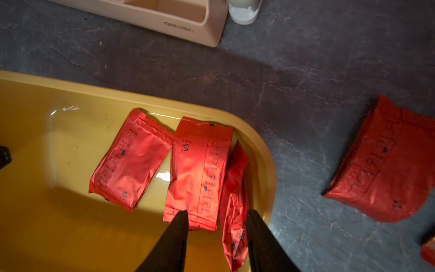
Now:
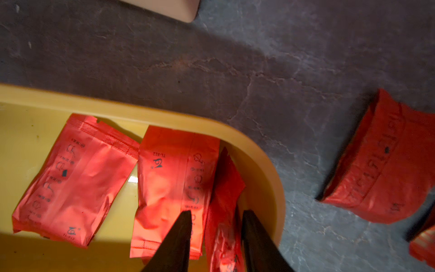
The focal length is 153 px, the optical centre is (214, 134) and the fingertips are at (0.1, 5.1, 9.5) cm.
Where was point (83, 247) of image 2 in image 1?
[130, 211]
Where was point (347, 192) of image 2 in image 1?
[348, 186]
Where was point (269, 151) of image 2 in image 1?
[277, 148]
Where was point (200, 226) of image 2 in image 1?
[215, 200]
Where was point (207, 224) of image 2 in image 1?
[222, 198]
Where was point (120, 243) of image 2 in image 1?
[155, 212]
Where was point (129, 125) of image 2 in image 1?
[166, 121]
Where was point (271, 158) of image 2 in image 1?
[278, 153]
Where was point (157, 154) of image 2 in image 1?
[185, 140]
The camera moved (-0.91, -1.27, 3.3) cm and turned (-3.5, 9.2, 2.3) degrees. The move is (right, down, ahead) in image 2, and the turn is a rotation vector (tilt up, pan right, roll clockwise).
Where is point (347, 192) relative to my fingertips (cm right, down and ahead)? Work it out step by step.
Same point in image 1: (348, 186)
Lens distortion: small
With the camera's turn undone = (348, 186) rotated by (3.5, -9.2, -2.3) degrees = (309, 166)
Shift in x = 309 − 347 = -38 px
Pixels from centre = 309 − 214 = 95 px
Depth = (focal length × move right − pixels from centre × move ahead) / shift = (153 × (-0.91) − 95 × 3.3) / (-38) = (-139.23 − 313.5) / (-38) = -452.73 / (-38) = 11.9 cm
Right of the camera ≈ 10.4 cm
Down from the camera ≈ 4.2 cm
From the fingertips = (right, down, depth) − fingertips = (10.4, 4.2, 11.9) − (0.1, 5.1, 9.5) = (10.3, -0.9, 2.4) cm
Is that point where the fingertips would close? no
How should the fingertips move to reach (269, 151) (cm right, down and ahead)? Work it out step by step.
Same point in image 1: (277, 148)
Lens distortion: small
With the camera's turn undone = (277, 148) rotated by (3.5, -9.2, -2.3) degrees = (250, 136)
Shift in x = 250 − 269 = -19 px
Pixels from centre = 250 − 214 = 36 px
Depth = (focal length × move right − pixels from centre × move ahead) / shift = (153 × (-0.91) − 36 × 3.3) / (-19) = (-139.23 − 118.8) / (-19) = -258.03 / (-19) = 13.6 cm
Right of the camera = (x − centre x) × depth / focal length = (269 − 214) × 13.6 / 153 = 4.9 cm
Down from the camera = (y − centre y) × depth / focal length = (151 − 134) × 13.6 / 153 = 1.5 cm
From the fingertips = (right, down, depth) − fingertips = (4.9, 1.5, 13.6) − (0.1, 5.1, 9.5) = (4.8, -3.6, 4.1) cm
Is that point where the fingertips would close? no
